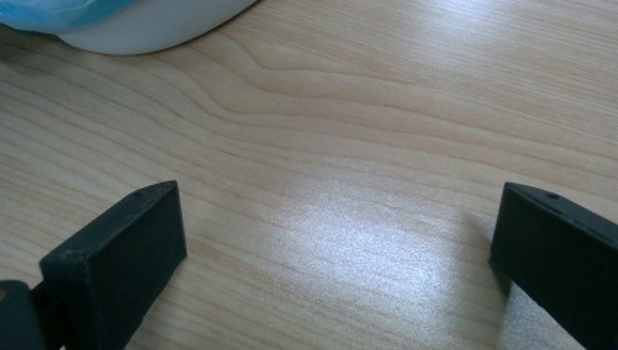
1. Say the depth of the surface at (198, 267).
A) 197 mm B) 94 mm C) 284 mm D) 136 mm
B) 94 mm
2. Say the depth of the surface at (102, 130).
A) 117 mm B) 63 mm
A) 117 mm
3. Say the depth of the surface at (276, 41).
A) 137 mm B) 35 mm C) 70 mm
A) 137 mm
